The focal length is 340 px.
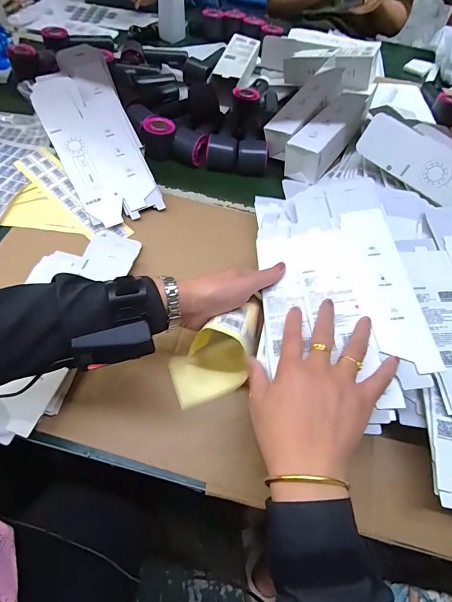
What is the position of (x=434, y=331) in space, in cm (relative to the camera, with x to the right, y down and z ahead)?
(24.2, 3.5, 39.9)

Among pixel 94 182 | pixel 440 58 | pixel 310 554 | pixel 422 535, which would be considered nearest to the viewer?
pixel 310 554

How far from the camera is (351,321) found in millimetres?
376

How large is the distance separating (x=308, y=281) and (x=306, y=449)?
0.20 metres

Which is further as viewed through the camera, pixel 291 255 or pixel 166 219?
pixel 166 219

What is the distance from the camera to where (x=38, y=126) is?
0.65 metres

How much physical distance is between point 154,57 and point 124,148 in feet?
1.26

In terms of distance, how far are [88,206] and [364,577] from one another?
0.56 meters

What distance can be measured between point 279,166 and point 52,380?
0.53 m

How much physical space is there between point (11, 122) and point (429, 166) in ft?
2.46

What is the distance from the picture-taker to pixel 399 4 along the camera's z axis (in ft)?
3.58

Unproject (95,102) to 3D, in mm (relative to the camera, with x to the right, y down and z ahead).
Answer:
(-234, -358, 619)

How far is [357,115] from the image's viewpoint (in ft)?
2.08

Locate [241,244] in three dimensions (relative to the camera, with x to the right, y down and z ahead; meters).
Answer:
(0.023, -0.086, 0.525)

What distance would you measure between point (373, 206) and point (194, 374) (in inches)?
12.41

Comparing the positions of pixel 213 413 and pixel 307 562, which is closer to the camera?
pixel 307 562

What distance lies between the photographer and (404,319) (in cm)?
36.9

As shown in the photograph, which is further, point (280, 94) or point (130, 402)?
point (280, 94)

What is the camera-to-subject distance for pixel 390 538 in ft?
1.19

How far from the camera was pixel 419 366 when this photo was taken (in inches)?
13.52

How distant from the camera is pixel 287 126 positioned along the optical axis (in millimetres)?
608

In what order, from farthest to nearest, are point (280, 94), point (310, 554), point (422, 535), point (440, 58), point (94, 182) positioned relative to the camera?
point (440, 58) → point (280, 94) → point (94, 182) → point (422, 535) → point (310, 554)

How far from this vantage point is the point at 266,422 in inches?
11.60
